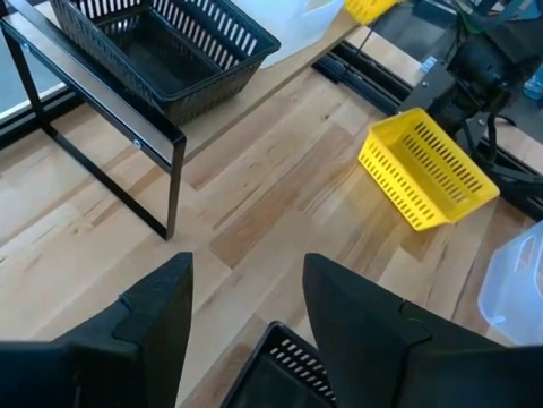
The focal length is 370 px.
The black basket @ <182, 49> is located 27 cm from the end effector's fingertips.
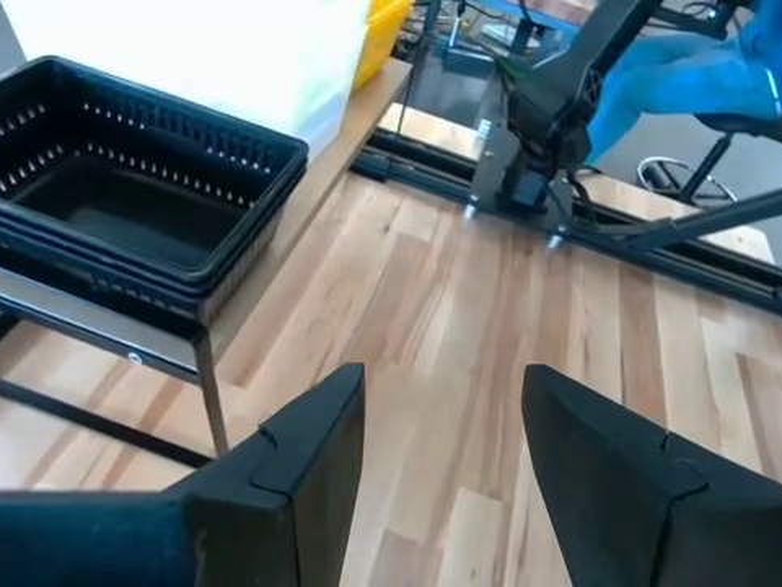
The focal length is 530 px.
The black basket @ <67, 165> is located 30 cm from the end effector's fingertips.
